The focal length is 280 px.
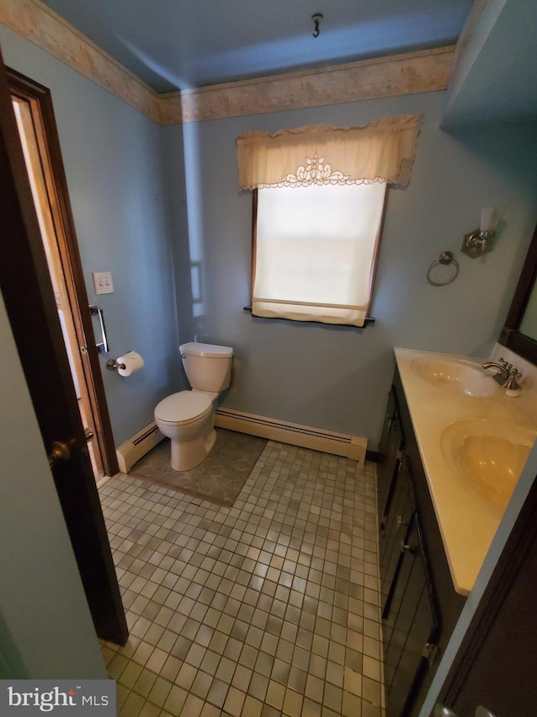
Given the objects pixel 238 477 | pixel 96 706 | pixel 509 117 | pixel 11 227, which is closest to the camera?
pixel 11 227

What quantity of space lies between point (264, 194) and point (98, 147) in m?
0.96

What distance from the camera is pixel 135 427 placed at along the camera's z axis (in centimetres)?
205

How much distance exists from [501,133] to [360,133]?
0.68 meters

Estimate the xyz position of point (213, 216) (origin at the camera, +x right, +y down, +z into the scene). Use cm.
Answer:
(-39, -101, 197)

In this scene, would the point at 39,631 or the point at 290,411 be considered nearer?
the point at 39,631

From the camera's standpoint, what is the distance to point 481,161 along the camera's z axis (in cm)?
144

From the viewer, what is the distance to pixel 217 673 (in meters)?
1.02

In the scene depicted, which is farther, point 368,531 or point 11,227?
point 368,531

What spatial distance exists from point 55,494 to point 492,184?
2.21m

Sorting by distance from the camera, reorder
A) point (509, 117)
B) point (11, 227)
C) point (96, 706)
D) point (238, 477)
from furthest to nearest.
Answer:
1. point (238, 477)
2. point (509, 117)
3. point (96, 706)
4. point (11, 227)

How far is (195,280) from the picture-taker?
216 centimetres

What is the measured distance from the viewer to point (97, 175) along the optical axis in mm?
1529

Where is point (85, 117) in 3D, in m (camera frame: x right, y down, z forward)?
(-0.94, -1.24, 1.43)

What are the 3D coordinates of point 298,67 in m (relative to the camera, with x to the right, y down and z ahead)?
(0.17, -1.61, 1.53)

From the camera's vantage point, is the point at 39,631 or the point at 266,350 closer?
the point at 39,631

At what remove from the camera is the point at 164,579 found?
1.30 meters

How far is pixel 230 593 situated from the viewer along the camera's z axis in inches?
49.6

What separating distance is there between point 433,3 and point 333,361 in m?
1.71

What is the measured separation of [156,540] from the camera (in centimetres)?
148

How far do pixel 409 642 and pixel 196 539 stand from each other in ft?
3.57

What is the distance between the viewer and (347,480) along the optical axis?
1.93m

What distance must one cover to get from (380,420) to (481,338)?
83 cm
